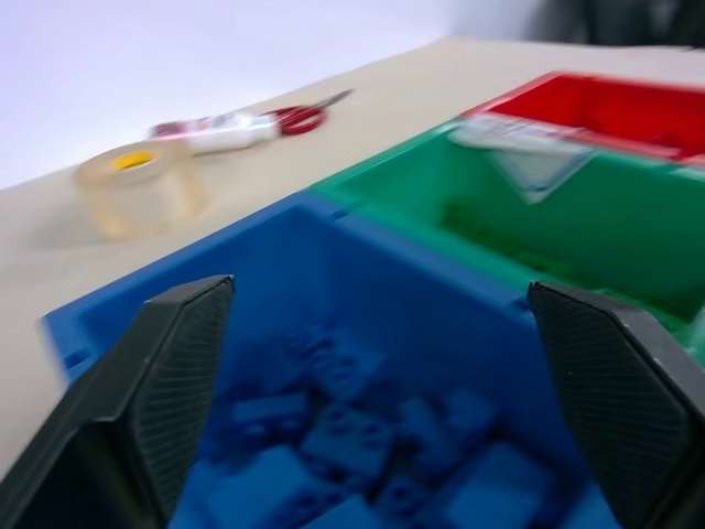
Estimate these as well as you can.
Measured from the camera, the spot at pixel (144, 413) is 6 centimeters away.
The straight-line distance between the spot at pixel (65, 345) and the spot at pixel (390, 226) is 13 centimeters.
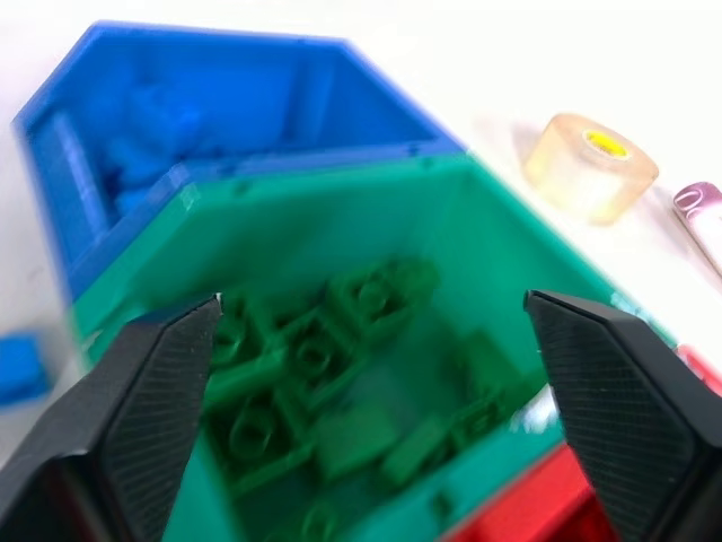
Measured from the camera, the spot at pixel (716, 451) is 5 centimeters away.
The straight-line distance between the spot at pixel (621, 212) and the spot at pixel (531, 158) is 9 centimeters.
